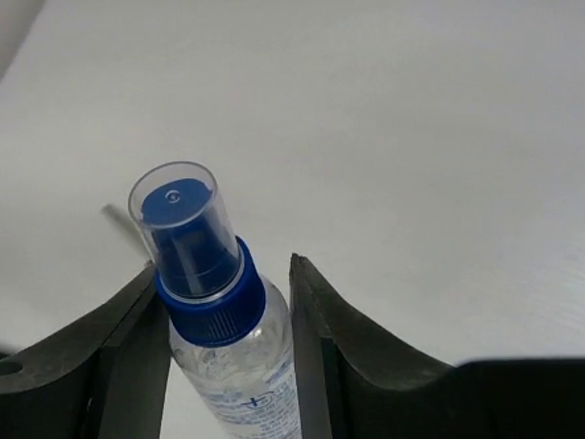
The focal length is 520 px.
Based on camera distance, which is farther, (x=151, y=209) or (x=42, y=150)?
(x=42, y=150)

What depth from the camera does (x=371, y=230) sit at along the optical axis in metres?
0.380

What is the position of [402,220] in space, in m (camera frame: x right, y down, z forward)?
(0.076, 0.000, 0.373)

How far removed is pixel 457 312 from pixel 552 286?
0.056 meters

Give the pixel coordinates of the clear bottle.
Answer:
(219, 319)

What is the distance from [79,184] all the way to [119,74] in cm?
13.5

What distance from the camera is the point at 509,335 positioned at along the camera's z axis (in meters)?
0.320

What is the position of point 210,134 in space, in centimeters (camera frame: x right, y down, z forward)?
(-7.7, -8.0, 48.1)

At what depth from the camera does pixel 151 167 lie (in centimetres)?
50.2

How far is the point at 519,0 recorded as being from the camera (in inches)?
15.23

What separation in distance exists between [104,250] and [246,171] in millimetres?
164

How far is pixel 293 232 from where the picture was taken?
1.338 ft

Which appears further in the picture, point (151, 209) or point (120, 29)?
point (120, 29)

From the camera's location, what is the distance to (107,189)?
0.521m

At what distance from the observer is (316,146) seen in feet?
1.394

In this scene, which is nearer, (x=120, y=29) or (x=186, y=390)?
(x=186, y=390)

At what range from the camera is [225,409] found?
0.145 meters

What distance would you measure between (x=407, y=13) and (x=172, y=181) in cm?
37.5
